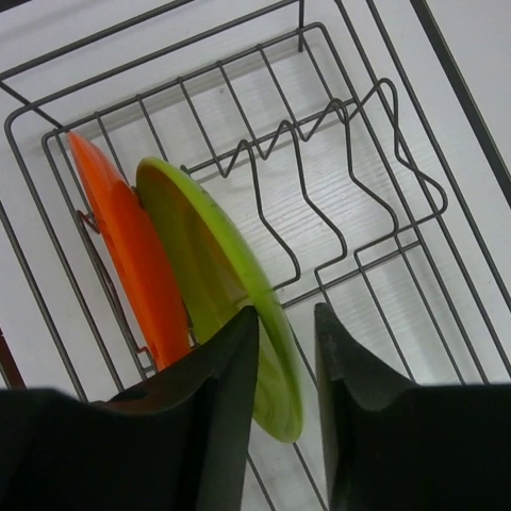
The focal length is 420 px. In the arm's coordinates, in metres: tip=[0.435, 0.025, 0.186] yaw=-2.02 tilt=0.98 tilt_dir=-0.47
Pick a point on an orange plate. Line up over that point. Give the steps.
Orange plate: pixel (130, 234)
Spot straight below the gripper: (286, 312)
Error right in the picture: about -0.061 m
Error up in the picture: about 0.030 m
Picture right, in the arm's axes = (cos(yaw), sin(yaw)) = (cos(-2.02), sin(-2.02)) = (-0.434, -0.901)
Picture up, in the arm's axes = (-sin(yaw), cos(yaw)) = (0.901, -0.434)
Move = error right * picture right + error up * picture up = -0.061 * (-0.434, -0.901) + 0.030 * (0.901, -0.434) = (0.054, 0.042) m
Target = tip + move = (0.435, 0.025) + (0.054, 0.042) = (0.489, 0.067) m
Length of the move = sqrt(0.054^2 + 0.042^2) = 0.068 m
Already lined up (within 0.02 m)? 0.068 >= 0.02, so no
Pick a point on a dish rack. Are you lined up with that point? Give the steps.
Dish rack: pixel (289, 125)
Spot straight below the gripper: (286, 312)
Error right in the picture: about 0.001 m
Error up in the picture: about 0.133 m
Picture right, in the arm's axes = (cos(yaw), sin(yaw)) = (cos(-2.02), sin(-2.02)) = (-0.434, -0.901)
Picture up, in the arm's axes = (-sin(yaw), cos(yaw)) = (0.901, -0.434)
Move = error right * picture right + error up * picture up = 0.001 * (-0.434, -0.901) + 0.133 * (0.901, -0.434) = (0.119, -0.059) m
Target = tip + move = (0.435, 0.025) + (0.119, -0.059) = (0.554, -0.034) m
Length of the move = sqrt(0.119^2 + (-0.059)^2) = 0.133 m
Lined up (within 0.02 m)? 0.133 >= 0.02, so no
